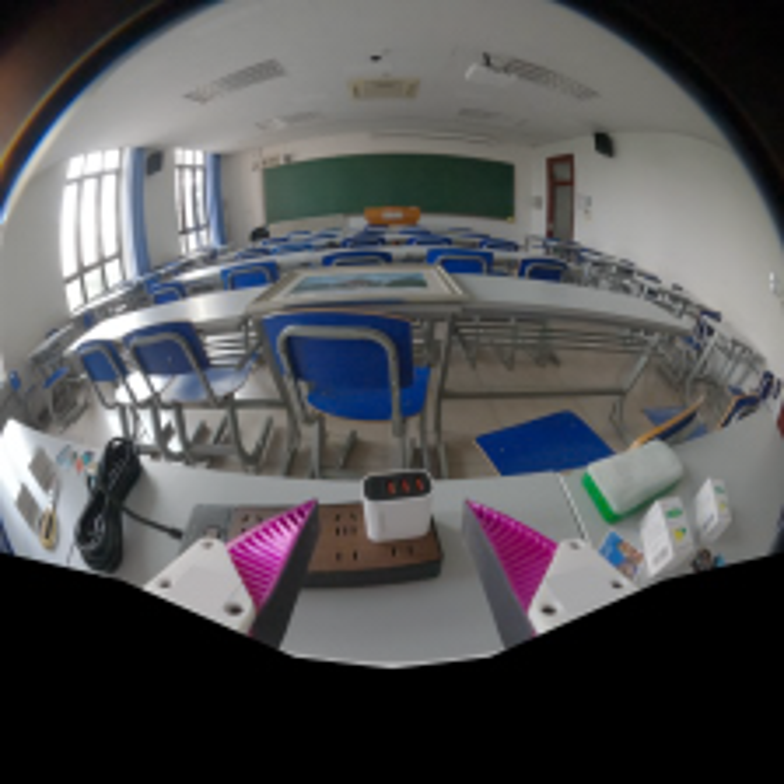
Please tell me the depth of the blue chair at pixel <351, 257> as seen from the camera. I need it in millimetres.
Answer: 1517 millimetres
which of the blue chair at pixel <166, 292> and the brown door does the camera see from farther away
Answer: the brown door
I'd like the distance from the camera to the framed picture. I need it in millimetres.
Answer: 952 millimetres
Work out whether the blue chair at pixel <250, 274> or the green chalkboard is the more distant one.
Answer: the green chalkboard
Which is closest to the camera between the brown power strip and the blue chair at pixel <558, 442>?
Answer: the brown power strip
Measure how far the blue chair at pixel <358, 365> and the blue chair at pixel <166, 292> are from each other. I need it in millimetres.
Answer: 1641 millimetres
